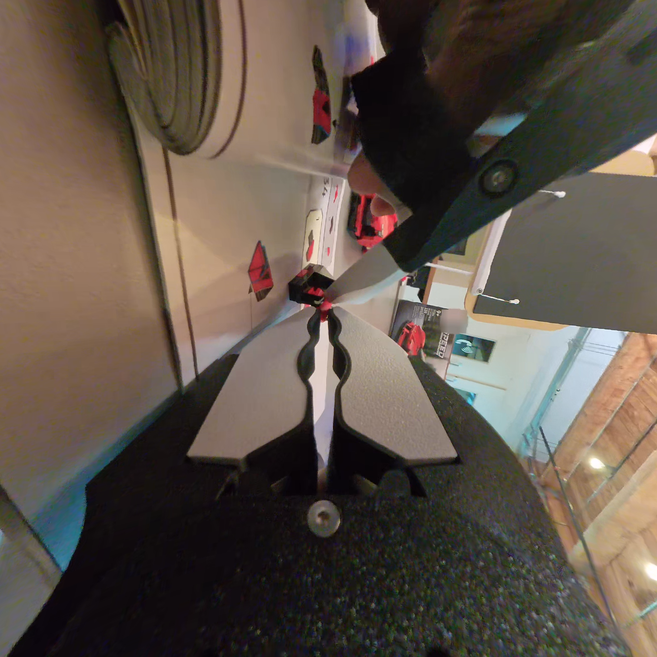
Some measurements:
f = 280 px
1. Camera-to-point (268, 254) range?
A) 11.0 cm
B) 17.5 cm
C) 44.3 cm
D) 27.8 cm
A
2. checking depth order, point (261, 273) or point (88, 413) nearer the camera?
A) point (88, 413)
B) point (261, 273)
A
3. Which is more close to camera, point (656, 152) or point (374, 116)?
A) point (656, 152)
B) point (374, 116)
B
